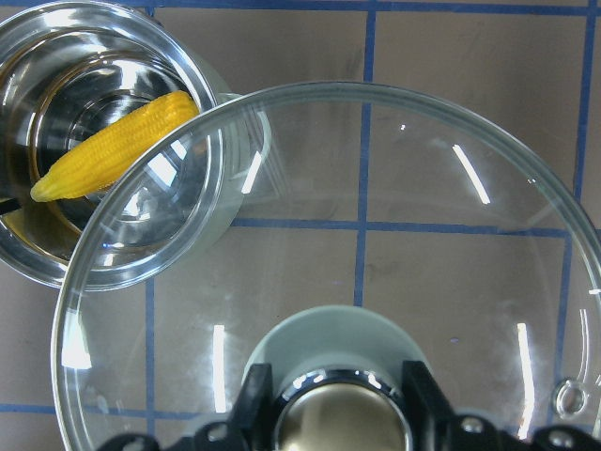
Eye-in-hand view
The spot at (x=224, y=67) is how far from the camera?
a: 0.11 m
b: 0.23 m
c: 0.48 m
c
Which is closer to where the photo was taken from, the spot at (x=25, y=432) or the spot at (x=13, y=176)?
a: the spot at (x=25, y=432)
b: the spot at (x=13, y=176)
b
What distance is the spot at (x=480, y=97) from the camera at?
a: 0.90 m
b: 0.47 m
b
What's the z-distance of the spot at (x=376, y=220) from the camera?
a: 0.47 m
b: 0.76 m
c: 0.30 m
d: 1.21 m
a
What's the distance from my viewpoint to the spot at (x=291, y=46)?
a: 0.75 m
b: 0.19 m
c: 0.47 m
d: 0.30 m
c
